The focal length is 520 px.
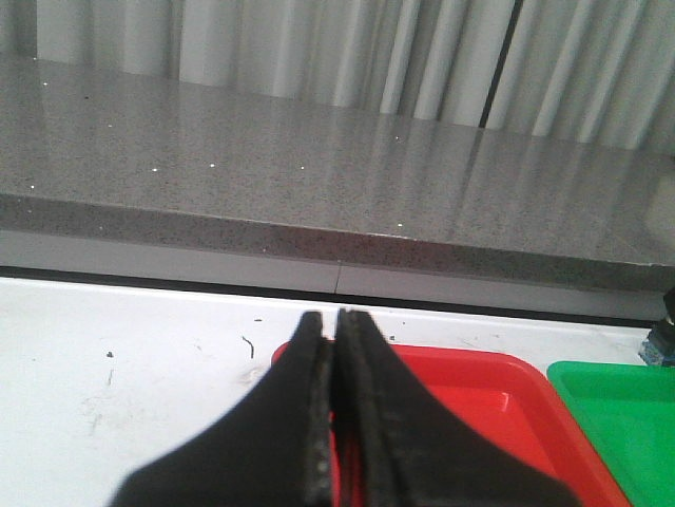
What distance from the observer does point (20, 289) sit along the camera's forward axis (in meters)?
0.536

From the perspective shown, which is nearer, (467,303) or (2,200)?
(2,200)

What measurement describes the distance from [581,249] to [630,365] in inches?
5.96

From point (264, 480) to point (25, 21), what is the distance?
50.12 inches

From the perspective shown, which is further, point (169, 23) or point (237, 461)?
point (169, 23)

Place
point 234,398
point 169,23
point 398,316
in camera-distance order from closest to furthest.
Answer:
point 234,398 → point 398,316 → point 169,23

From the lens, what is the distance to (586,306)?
0.658 metres

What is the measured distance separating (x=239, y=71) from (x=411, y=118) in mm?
399

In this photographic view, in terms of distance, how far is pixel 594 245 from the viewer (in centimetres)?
65.9

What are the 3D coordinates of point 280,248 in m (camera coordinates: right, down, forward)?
(-0.065, 0.021, 0.573)

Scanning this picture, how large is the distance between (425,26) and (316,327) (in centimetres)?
114.5

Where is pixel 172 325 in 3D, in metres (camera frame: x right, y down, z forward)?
(-0.168, 0.097, 0.525)

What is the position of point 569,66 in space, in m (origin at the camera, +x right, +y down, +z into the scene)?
(0.520, -0.369, 1.175)

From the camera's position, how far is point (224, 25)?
3.546 feet

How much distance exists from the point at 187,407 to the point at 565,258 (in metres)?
0.446

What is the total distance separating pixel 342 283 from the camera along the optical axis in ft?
1.998

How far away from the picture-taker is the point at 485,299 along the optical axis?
2.097 feet

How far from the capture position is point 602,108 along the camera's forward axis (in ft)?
4.075

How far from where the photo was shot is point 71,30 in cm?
105.6

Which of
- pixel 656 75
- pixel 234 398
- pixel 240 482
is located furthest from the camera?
pixel 656 75

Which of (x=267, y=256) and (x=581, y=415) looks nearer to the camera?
(x=581, y=415)

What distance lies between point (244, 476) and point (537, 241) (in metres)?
0.632

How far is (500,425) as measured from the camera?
47.1 cm
